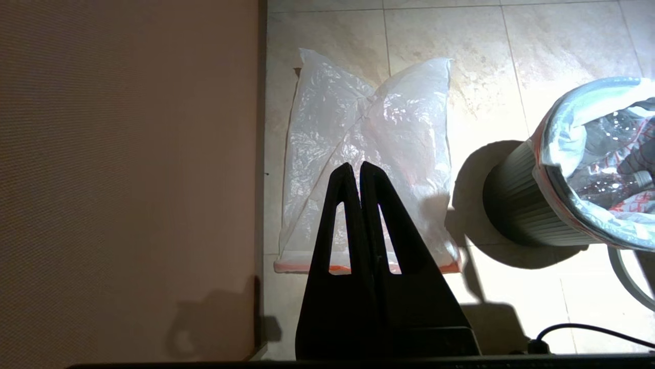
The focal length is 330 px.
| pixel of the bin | (516, 209) |
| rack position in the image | Rack not visible |
